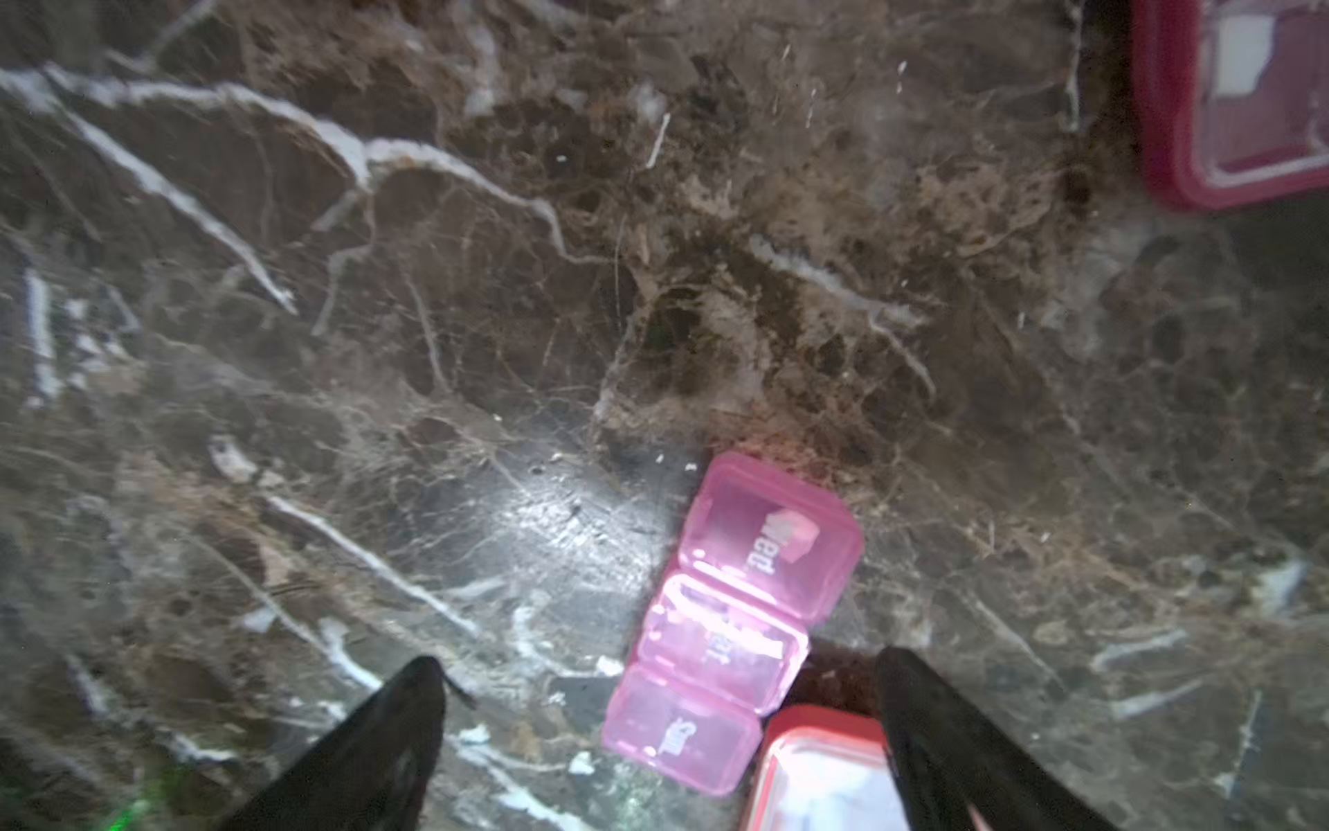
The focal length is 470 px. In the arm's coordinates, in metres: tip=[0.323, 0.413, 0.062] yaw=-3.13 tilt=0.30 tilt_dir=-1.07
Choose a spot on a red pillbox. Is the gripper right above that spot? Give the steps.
Red pillbox: pixel (819, 771)
Going straight down, the gripper lands at: (679, 600)
Gap right in the picture ≈ 0.039 m
Gap up in the picture ≈ -0.050 m
Picture right, in the arm's axes = (cos(yaw), sin(yaw)) = (cos(-3.13), sin(-3.13)) = (-1.000, -0.012)
Picture up, in the arm's axes = (-sin(yaw), cos(yaw)) = (0.012, -1.000)
Move = gap right × picture right + gap up × picture up = 0.039 × (-1.000, -0.012) + (-0.050) × (0.012, -1.000) = (-0.040, 0.050) m
Goal = tip + move = (0.323, 0.413) + (-0.040, 0.050) = (0.283, 0.463) m
Length of the move = √((-0.040)² + 0.050²) = 0.064 m
Lined up (within 0.02 m)? 0.064 ≥ 0.02, so no
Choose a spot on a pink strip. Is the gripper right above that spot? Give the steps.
Pink strip: pixel (733, 618)
Going straight down, the gripper lands at: (679, 600)
Gap right in the picture ≈ 0.014 m
Gap up in the picture ≈ -0.003 m
Picture right, in the arm's axes = (cos(yaw), sin(yaw)) = (cos(-3.13), sin(-3.13)) = (-1.000, -0.012)
Picture up, in the arm's axes = (-sin(yaw), cos(yaw)) = (0.012, -1.000)
Move = gap right × picture right + gap up × picture up = 0.014 × (-1.000, -0.012) + (-0.003) × (0.012, -1.000) = (-0.014, 0.003) m
Goal = tip + move = (0.323, 0.413) + (-0.014, 0.003) = (0.309, 0.416) m
Length of the move = √((-0.014)² + 0.003²) = 0.014 m
Lined up (within 0.02 m)? 0.014 < 0.02, so yes
